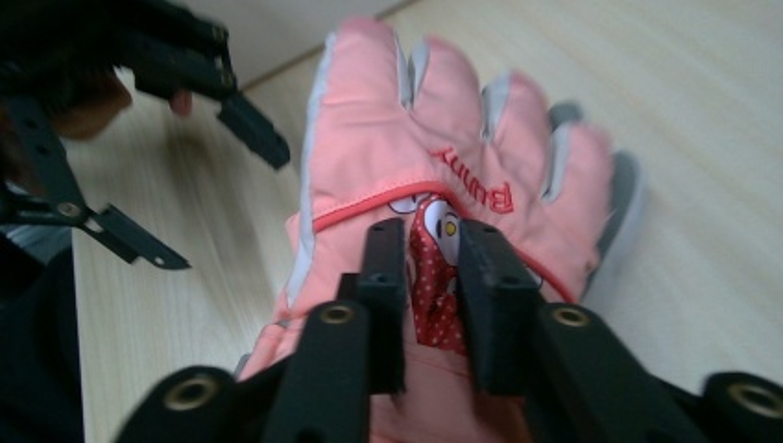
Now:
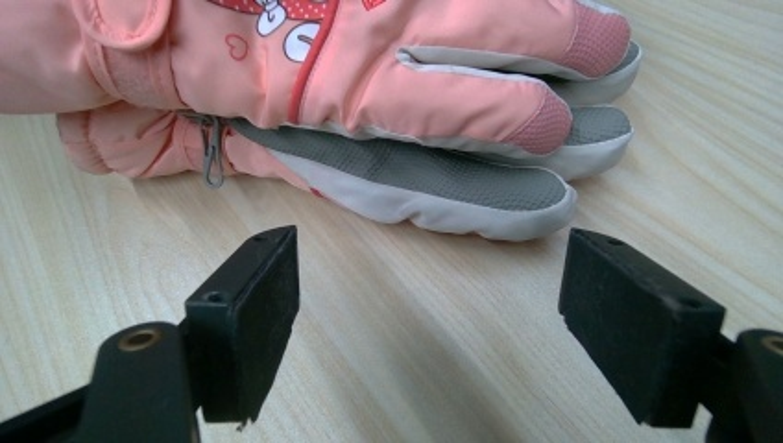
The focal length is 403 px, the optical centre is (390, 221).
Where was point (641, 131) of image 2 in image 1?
out of view
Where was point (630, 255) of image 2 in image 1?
on the gripper
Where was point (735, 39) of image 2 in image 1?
out of view
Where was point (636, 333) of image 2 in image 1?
on the gripper
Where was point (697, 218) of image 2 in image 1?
out of view
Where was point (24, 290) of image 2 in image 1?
out of view
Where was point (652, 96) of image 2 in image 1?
out of view
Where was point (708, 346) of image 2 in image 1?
on the gripper
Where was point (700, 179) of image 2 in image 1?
out of view
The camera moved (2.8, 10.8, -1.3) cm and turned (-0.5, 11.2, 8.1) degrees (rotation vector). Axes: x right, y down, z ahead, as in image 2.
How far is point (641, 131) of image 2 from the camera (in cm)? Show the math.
Same point in image 1: out of view, so can't triangulate
Estimated depth: about 16.3 cm
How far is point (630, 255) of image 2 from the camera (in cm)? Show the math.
Same point in image 1: it moves with the camera, so can't triangulate
Estimated depth: about 7.5 cm
